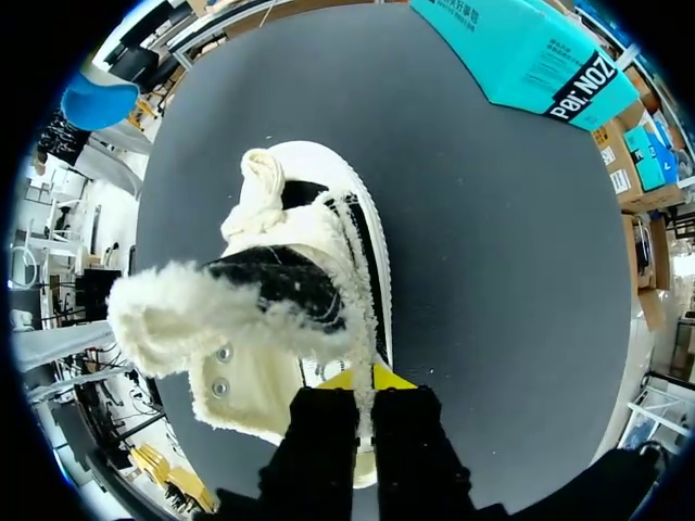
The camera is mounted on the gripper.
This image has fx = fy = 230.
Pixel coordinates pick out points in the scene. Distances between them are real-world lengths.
The Euclidean distance from point (477, 221) to point (553, 233) measures 9.3 centimetres.
Point (450, 378) appears at a camera distance of 16.6 centimetres.
Point (463, 309) has a depth from the camera of 16.8 centimetres.
The camera sees point (553, 233) at a depth of 16.4 centimetres.
The camera is separated from point (495, 323) by 16.6 centimetres.
distance from point (463, 309) to point (450, 378) is roughly 5.8 centimetres
Relative to the camera, point (542, 371) sits at a depth of 16.0 centimetres.
Measured from the camera, point (477, 221) is 16.9 centimetres away.
